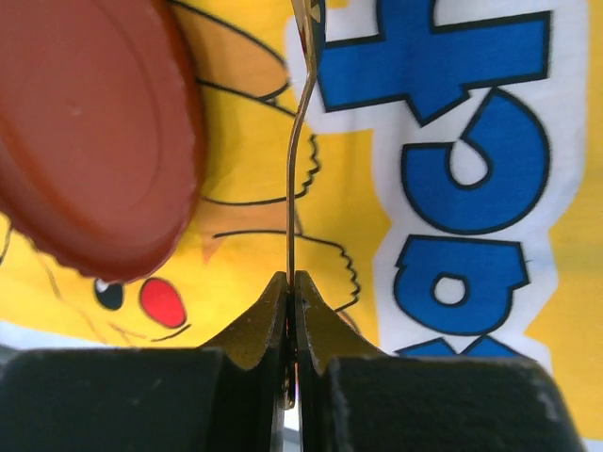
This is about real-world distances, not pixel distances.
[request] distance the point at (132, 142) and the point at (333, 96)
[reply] About 9.8 cm, straight-line.
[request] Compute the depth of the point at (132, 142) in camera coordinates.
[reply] That's 16.8 cm.
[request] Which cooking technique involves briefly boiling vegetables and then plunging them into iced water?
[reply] Blanching
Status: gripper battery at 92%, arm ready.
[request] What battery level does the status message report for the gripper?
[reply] 92%
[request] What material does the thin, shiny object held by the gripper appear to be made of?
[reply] Shiny metal
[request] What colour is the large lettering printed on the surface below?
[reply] The large lettering is blue.
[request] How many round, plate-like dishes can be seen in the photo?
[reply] One
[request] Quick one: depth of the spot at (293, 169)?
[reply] Estimated at 13.9 cm.
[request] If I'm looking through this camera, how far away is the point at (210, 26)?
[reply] Estimated at 12.7 cm.
